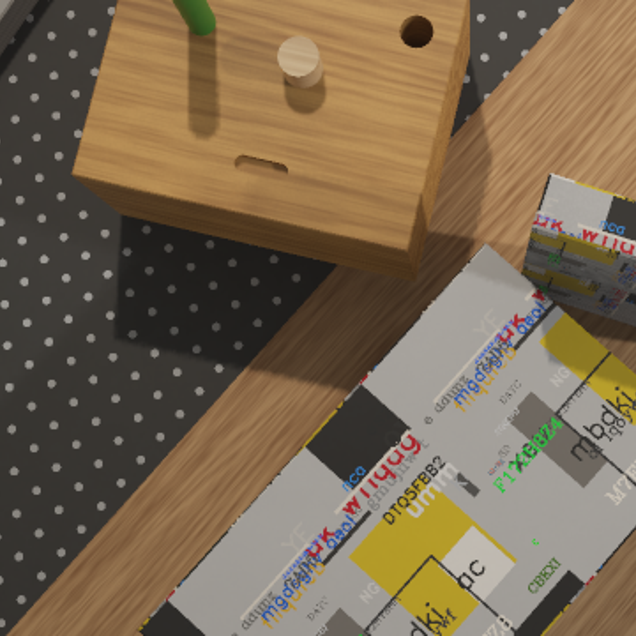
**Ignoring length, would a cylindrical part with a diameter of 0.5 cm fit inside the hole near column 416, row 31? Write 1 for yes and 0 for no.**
1

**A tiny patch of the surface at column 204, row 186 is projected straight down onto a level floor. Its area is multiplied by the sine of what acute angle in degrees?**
90

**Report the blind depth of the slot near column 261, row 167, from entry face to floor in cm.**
0.3

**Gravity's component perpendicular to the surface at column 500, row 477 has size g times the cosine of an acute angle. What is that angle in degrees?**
0

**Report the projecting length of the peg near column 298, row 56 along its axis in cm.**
1.3

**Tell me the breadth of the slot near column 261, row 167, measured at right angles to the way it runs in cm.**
0.5

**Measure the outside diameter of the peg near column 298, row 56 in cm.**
1.3

